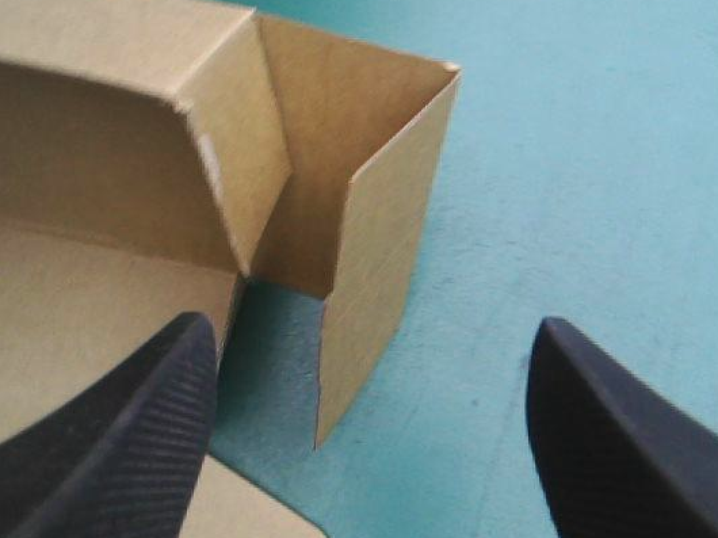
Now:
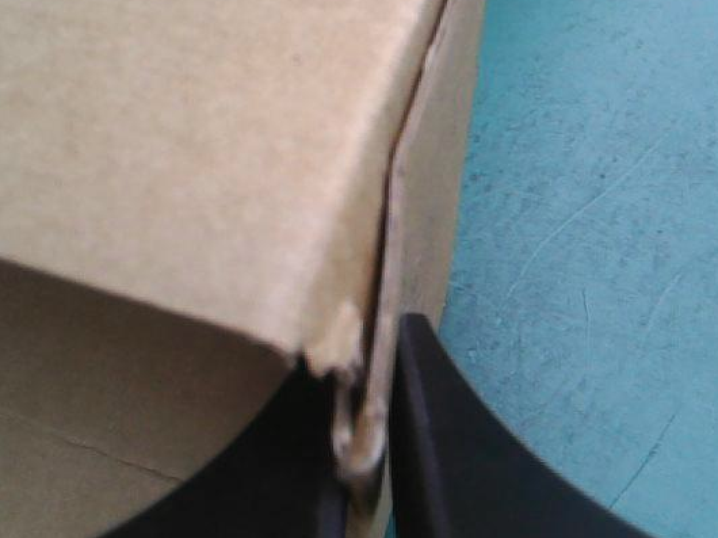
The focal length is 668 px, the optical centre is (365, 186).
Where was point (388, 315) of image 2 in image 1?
moved
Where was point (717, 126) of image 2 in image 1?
[441, 197]
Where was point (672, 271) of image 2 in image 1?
[422, 299]
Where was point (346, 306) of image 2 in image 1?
moved
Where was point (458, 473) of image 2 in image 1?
on the gripper
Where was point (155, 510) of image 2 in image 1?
on the gripper
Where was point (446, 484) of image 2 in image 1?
on the gripper
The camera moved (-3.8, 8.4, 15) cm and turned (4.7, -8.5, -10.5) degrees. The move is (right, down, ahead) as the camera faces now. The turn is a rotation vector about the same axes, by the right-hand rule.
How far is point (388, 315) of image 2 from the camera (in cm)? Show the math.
In image 1: it moved, so can't triangulate
Estimated depth ≈ 9.8 cm
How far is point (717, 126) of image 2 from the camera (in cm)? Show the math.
In image 1: (441, 197)
Lens distortion: small
With the camera's turn undone = (441, 197) rotated by (-4.7, 8.5, 10.5) degrees = (536, 276)
Parallax in x = 536 - 717 = -181 px
Pixels from centre = 536 - 365 = 171 px
Depth = (focal length · move right - pixels from centre · move ahead) / parallax = (668 · (-3.8) - 171 · 15) / (-181) = (-2538.4 - 2565) / (-181) = -5103.4 / (-181) = 28.2 cm
